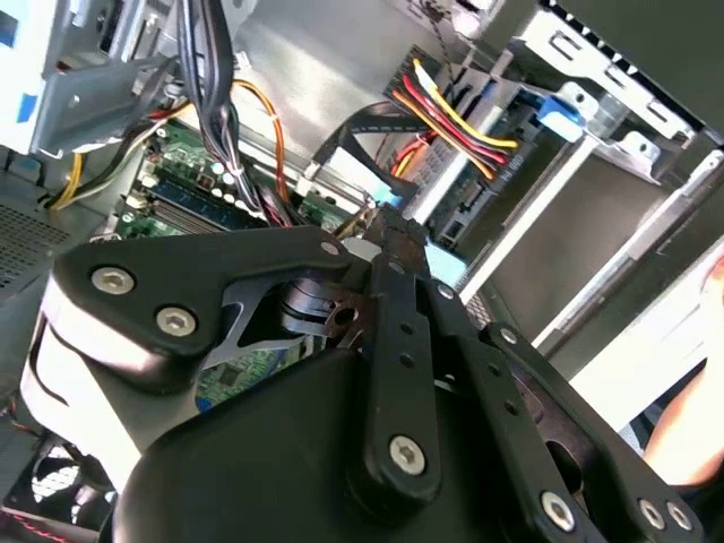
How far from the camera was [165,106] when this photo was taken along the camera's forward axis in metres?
0.278

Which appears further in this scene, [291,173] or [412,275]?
[291,173]

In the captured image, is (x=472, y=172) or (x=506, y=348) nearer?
(x=506, y=348)

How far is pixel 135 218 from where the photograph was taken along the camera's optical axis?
0.332m

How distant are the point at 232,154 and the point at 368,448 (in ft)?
0.704

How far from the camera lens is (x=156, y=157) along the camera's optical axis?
12.30 inches

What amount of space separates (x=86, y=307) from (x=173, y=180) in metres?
0.273

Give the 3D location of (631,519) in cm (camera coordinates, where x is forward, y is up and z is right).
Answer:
(7.6, -4.3, 4.6)

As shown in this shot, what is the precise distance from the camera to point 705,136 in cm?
16.7

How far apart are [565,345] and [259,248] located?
0.163 m

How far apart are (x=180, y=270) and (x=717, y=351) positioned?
51.3cm

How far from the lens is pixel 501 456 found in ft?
0.235

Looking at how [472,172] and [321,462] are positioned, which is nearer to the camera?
[321,462]

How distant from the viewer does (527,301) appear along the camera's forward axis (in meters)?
0.270

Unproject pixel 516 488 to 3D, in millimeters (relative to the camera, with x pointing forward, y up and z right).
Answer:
(66, -33, 23)

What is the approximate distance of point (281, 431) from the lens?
6.6 centimetres

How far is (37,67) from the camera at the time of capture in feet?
0.471

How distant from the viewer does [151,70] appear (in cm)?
23.1

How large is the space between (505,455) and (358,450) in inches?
0.99

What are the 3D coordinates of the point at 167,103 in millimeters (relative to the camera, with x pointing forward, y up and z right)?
(277, 103, -119)

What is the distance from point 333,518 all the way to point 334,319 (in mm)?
58

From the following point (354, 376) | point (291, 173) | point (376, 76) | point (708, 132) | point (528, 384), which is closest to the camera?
point (354, 376)

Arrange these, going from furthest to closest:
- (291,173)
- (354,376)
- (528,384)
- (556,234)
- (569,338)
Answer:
(291,173) > (556,234) > (569,338) > (528,384) > (354,376)
